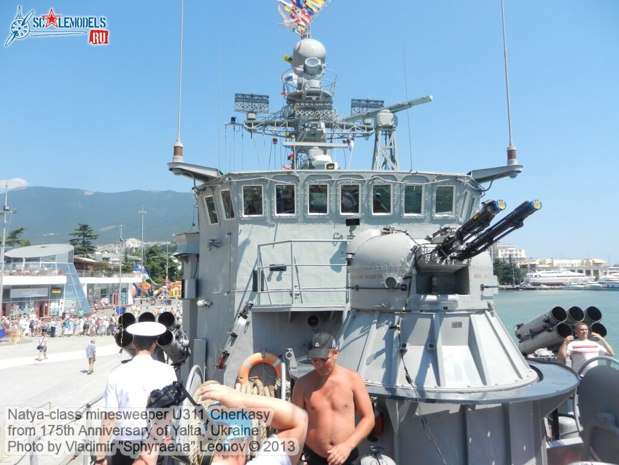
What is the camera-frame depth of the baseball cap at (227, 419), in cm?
173.0
